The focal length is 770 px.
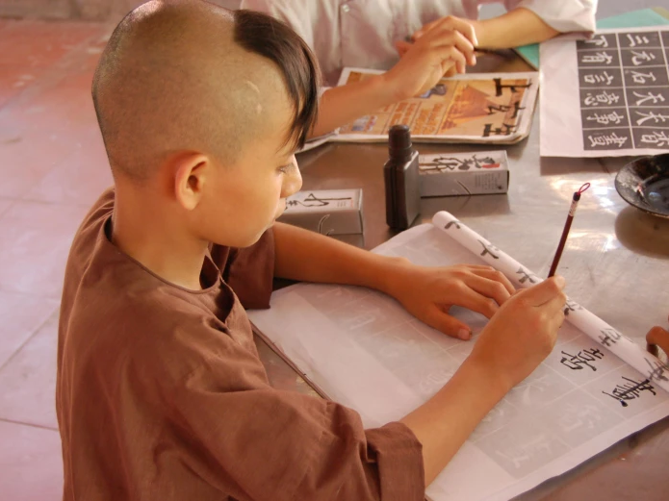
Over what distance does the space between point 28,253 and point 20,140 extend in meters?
0.65

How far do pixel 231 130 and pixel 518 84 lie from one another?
70 centimetres

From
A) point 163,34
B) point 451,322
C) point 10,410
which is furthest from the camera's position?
point 10,410

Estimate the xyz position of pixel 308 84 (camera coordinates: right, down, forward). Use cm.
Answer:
(-2, -14, 66)

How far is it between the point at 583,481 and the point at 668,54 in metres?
0.82

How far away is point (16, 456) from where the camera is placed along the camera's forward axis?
5.02 ft

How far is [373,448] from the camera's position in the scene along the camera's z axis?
622 mm

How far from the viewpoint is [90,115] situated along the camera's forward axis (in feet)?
8.75

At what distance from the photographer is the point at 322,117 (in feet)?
3.65

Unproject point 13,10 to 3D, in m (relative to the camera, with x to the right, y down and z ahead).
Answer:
(-1.42, -1.06, 3.45)

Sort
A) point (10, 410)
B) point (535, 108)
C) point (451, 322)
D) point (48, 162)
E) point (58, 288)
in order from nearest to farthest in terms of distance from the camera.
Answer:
1. point (451, 322)
2. point (535, 108)
3. point (10, 410)
4. point (58, 288)
5. point (48, 162)

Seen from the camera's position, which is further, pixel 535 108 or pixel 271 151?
pixel 535 108

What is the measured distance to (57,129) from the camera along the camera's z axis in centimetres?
261

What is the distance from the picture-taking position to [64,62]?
304cm

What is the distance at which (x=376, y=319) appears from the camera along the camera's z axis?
0.82 metres

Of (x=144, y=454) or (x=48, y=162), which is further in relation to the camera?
(x=48, y=162)

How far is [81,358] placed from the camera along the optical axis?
626mm

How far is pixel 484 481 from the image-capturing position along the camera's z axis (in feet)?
2.05

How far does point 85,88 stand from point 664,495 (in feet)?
8.70

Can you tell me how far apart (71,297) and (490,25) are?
0.84 metres

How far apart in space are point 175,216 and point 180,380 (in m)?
0.14

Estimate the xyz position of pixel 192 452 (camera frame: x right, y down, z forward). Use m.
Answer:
(-0.11, 0.16, 0.61)

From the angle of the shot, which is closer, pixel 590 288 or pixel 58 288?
pixel 590 288
